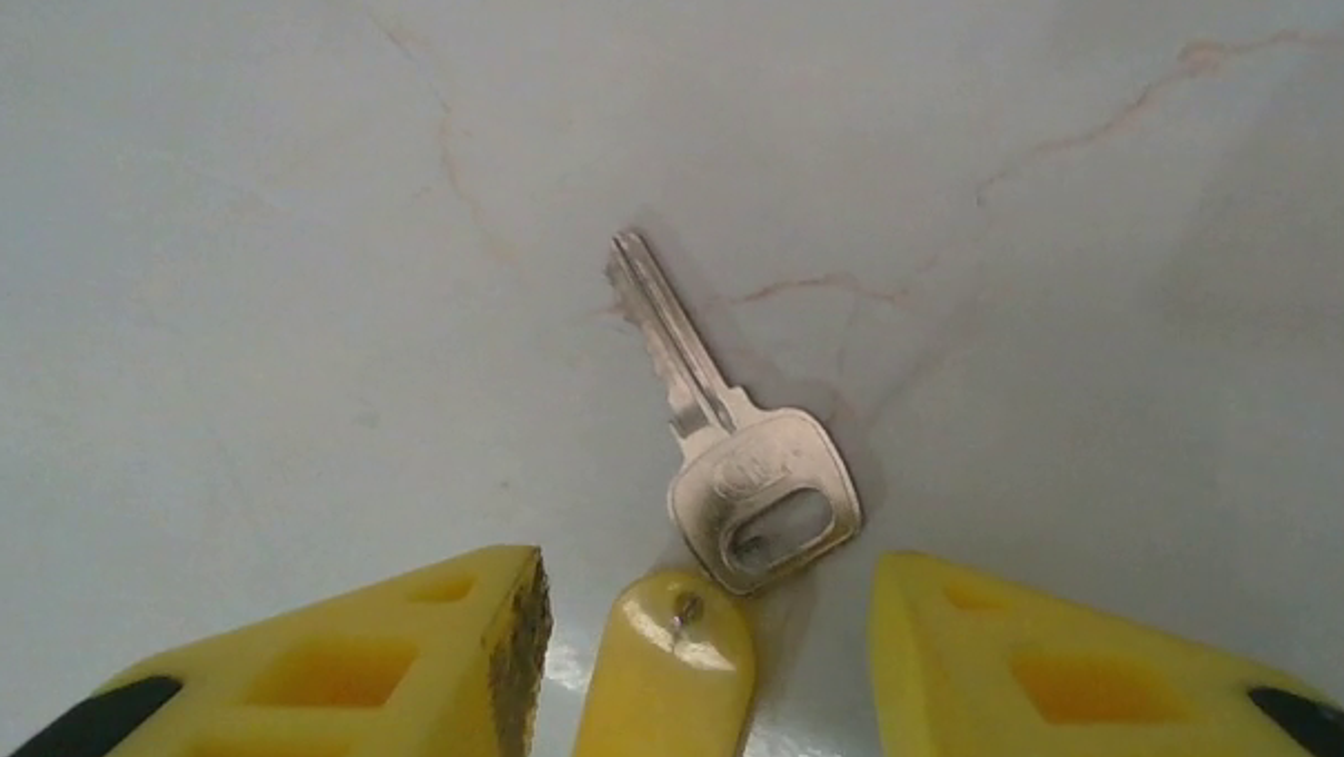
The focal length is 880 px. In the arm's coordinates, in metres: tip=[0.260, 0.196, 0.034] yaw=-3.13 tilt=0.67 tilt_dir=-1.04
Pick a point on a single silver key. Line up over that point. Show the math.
Single silver key: at (735, 446)
Spot straight below the gripper: (775, 548)
Error right in the picture ≈ -0.006 m
Error up in the picture ≈ 0.013 m
Picture right, in the arm's axes = (cos(yaw), sin(yaw)) = (cos(-3.13), sin(-3.13)) = (-1.000, -0.012)
Picture up, in the arm's axes = (-sin(yaw), cos(yaw)) = (0.012, -1.000)
Move = error right * picture right + error up * picture up = -0.006 * (-1.000, -0.012) + 0.013 * (0.012, -1.000) = (0.006, -0.013) m
New position = tip + move = (0.260, 0.196) + (0.006, -0.013) = (0.266, 0.183) m
Distance to move = sqrt(0.006^2 + (-0.013)^2) = 0.014 m
Lined up to begin with (within 0.02 m)? 0.014 < 0.02, so yes
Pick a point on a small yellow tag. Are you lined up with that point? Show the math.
Small yellow tag: at (659, 691)
Spot straight below the gripper: (775, 548)
Error right in the picture ≈ -0.014 m
Error up in the picture ≈ -0.018 m
Picture right, in the arm's axes = (cos(yaw), sin(yaw)) = (cos(-3.13), sin(-3.13)) = (-1.000, -0.012)
Picture up, in the arm's axes = (-sin(yaw), cos(yaw)) = (0.012, -1.000)
Move = error right * picture right + error up * picture up = -0.014 * (-1.000, -0.012) + (-0.018) * (0.012, -1.000) = (0.014, 0.018) m
New position = tip + move = (0.260, 0.196) + (0.014, 0.018) = (0.274, 0.214) m
Distance to move = sqrt(0.014^2 + 0.018^2) = 0.023 m
Lined up (within 0.02 m)? 0.023 >= 0.02, so no
